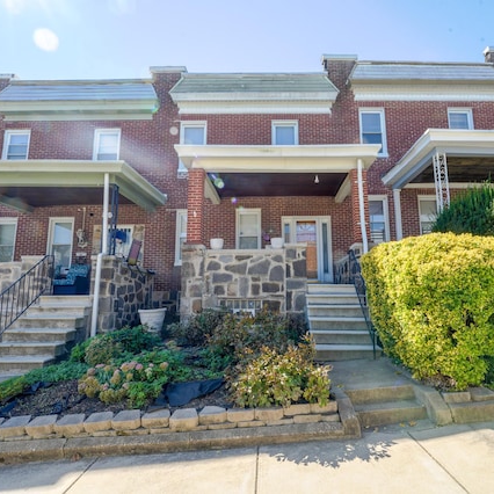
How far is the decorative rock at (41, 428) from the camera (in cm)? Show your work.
Opposite edges: (25, 427), (54, 427)
Physical size ≈ 29.0 cm
Apparent size = 54 − 25 = 29 px
Focal length ≈ 330 px
Depth = focal length × physical size / apparent size = 330 × 29.0 / 29 = 330.0 cm
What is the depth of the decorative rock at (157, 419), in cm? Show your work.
Opposite edges: (141, 421), (170, 415)
Physical size ≈ 30.7 cm
Apparent size = √((170 − 141)² + (421 − 415)²) = 30 px
Depth = focal length × physical size / apparent size = 330 × 30.7 / 30 = 337.7 cm
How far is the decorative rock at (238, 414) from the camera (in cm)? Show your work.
Opposite edges: (226, 415), (254, 415)
Physical size ≈ 29.7 cm
Apparent size = 254 − 226 = 28 px
Depth = focal length × physical size / apparent size = 330 × 29.7 / 28 = 350.0 cm
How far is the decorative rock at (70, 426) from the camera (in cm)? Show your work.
Opposite edges: (54, 425), (83, 426)
Physical size ≈ 30.3 cm
Apparent size = √((83 − 54)² + (426 − 425)²) = 29 px
Depth = focal length × physical size / apparent size = 330 × 30.3 / 29 = 344.8 cm
